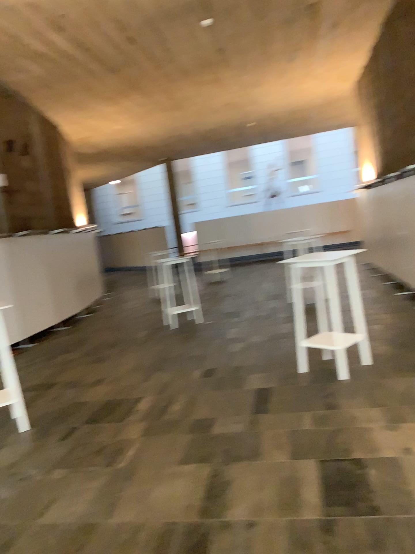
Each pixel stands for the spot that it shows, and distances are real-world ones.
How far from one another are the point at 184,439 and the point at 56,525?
113 cm

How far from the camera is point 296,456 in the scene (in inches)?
121

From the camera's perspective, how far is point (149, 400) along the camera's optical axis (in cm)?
447

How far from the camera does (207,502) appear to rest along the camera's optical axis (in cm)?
270

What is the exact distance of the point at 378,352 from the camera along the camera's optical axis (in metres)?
4.94

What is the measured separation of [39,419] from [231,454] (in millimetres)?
2127

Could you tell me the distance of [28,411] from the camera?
467 cm

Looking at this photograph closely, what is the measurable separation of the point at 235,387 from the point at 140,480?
166 cm

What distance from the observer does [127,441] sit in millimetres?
3660

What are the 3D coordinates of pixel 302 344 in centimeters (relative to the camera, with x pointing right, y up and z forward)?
(101, -77, 479)

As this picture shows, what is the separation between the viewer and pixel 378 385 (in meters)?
4.08

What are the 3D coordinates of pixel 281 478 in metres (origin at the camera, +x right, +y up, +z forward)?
(0.46, -1.29, 2.84)

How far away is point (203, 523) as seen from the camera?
2.52 metres

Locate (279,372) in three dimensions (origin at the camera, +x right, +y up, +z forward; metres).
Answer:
(0.76, -1.06, 4.78)

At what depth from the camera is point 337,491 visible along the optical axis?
2621 mm
